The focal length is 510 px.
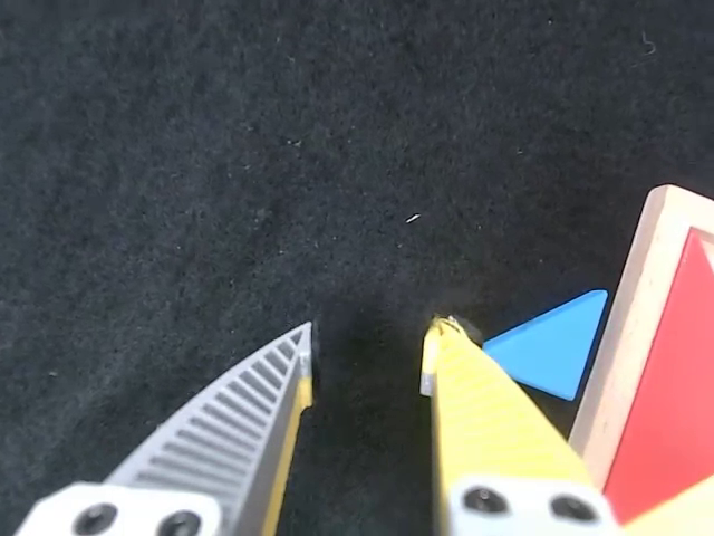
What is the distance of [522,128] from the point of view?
15.3cm

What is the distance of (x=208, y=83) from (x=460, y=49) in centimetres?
7.5

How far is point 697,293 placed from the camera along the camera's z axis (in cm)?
15.0

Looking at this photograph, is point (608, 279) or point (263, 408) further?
point (608, 279)

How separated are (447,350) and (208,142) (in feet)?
0.286

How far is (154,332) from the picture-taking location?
0.141 m

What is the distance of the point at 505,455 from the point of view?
0.082 metres

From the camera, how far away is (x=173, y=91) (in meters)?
0.144

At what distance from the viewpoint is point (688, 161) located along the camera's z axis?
0.157 meters

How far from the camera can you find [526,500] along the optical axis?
0.070 metres

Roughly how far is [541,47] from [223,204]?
107 mm

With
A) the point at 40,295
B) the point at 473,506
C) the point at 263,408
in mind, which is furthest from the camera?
the point at 40,295

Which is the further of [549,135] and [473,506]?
[549,135]

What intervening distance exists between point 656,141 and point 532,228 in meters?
0.048

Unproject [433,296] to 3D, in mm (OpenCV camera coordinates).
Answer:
(26, 10, 149)

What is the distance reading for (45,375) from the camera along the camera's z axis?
139 millimetres

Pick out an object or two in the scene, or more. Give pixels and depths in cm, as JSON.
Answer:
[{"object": "blue triangle", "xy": [547, 346], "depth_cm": 14.6}]

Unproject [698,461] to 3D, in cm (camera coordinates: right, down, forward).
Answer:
(10.4, 5.9, 14.8)
